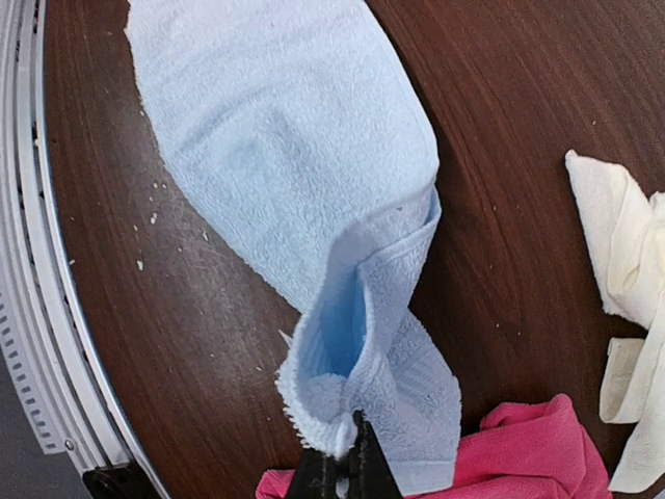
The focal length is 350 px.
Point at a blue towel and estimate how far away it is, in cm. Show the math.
Position in the image: (294, 134)
Endpoints: (248, 263), (435, 173)
Size in pixels = sqrt((435 - 248)**2 + (263 - 173)**2) = 208 px
True size ~ 12.2 cm
Distance from the camera = focal length * true size / size in pixels = 350 * 12.2 / 208 = 20.5 cm
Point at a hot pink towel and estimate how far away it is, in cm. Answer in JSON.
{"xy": [532, 451], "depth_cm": 16.7}
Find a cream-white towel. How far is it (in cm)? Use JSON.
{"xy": [624, 222], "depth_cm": 18.0}
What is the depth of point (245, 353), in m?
0.204
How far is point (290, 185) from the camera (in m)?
0.205
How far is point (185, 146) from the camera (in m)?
0.209
